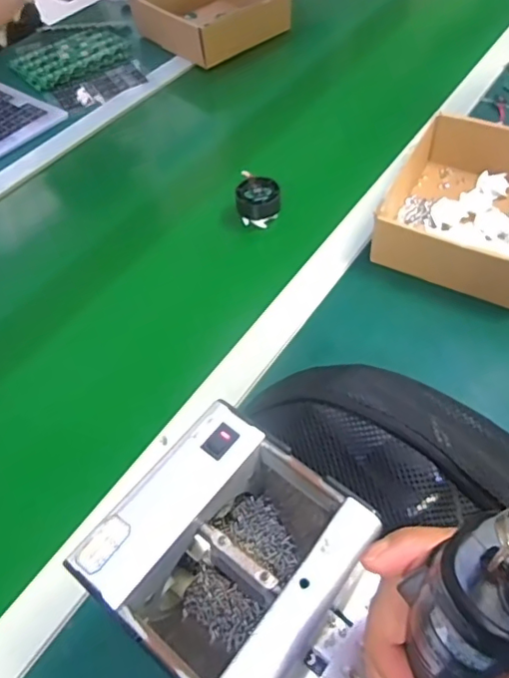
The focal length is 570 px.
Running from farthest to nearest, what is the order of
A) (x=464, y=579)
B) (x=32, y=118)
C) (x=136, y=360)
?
(x=32, y=118) → (x=136, y=360) → (x=464, y=579)

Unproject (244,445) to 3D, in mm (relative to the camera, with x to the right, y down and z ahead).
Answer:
(-6, 62, 349)

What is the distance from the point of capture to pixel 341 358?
22.71 inches

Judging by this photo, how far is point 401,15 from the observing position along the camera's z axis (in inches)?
65.60

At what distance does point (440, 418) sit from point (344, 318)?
0.570ft

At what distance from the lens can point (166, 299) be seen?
2.508 ft

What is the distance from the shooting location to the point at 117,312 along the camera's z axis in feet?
2.36

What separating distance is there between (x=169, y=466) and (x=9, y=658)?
0.21 meters

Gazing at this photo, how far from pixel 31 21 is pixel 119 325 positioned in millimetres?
915

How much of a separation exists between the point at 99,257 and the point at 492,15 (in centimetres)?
140.2

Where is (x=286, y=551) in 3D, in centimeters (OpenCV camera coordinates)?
(2.2, 13.9, 39.0)

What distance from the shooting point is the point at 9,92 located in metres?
0.88

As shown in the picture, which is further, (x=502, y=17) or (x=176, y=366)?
(x=502, y=17)

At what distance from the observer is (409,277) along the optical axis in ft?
1.99

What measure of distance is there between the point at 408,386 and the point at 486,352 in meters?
0.12

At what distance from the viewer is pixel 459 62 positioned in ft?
5.58

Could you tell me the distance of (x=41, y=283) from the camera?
68.1cm

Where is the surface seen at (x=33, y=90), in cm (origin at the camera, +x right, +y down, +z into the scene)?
(-35.2, -39.9, 88.8)

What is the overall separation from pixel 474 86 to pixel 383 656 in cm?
85.7

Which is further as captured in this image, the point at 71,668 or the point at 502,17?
the point at 502,17

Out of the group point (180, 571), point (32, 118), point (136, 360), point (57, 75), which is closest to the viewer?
point (180, 571)

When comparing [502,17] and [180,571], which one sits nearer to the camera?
[180,571]

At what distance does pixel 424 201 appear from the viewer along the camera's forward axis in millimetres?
672
